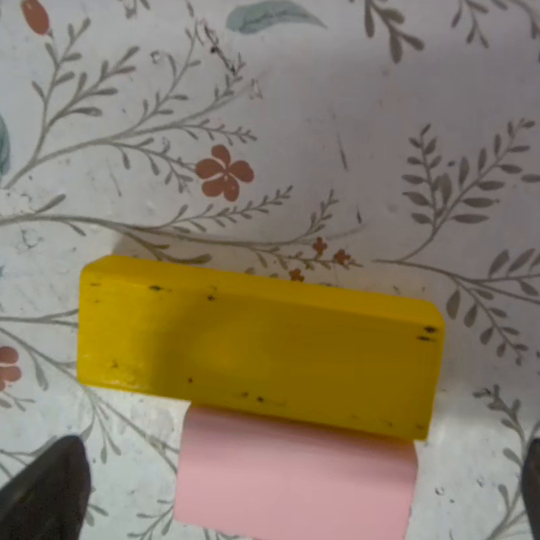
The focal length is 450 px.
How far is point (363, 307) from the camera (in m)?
0.110
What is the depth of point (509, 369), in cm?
12.0
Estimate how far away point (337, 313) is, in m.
0.107
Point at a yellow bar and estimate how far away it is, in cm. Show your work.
Pixel: (252, 343)
Endpoints: (79, 319), (439, 373)
Apparent size = √((439 - 79)² + (373 - 319)²) = 364 px
Actual size ≈ 9.0 cm
Distance = focal length × actual size / apparent size = 450 × 9.0 / 364 = 11.1 cm
